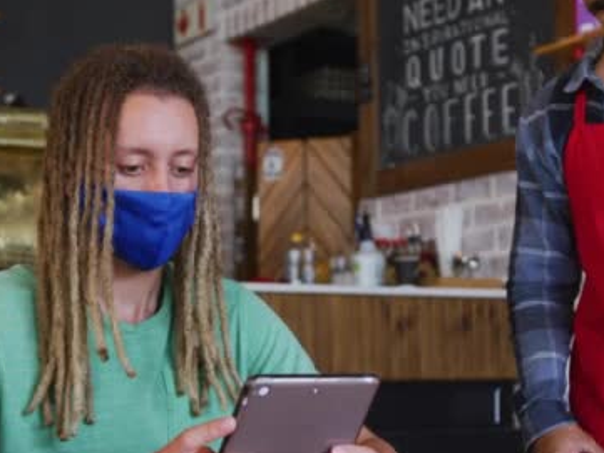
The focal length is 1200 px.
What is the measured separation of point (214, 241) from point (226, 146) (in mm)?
4446

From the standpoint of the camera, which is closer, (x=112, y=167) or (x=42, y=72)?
(x=112, y=167)

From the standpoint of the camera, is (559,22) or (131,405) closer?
(131,405)

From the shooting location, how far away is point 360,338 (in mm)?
3135

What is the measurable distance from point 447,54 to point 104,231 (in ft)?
10.2

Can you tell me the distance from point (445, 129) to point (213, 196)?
2.92m

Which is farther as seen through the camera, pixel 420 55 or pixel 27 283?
pixel 420 55

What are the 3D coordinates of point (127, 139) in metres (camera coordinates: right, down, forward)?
(-0.20, -0.10, 1.38)

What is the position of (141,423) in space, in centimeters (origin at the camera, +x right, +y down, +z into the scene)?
(-19, 23, 139)

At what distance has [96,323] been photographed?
4.52 feet

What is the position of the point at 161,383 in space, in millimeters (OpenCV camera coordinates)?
(-167, 187, 1422)

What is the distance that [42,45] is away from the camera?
586 cm

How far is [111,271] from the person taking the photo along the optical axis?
4.57ft

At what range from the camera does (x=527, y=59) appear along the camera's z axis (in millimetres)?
3946

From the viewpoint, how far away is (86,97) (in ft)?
4.59

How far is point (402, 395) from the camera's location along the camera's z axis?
3.19 m

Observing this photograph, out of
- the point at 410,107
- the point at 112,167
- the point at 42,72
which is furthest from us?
the point at 42,72

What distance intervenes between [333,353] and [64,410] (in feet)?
5.83

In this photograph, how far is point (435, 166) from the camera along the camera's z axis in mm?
4326

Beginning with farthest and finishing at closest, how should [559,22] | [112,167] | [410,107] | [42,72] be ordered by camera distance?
[42,72] → [410,107] → [559,22] → [112,167]

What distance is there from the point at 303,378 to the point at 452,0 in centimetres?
348

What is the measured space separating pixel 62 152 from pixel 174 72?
166 millimetres

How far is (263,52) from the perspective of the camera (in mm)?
6000
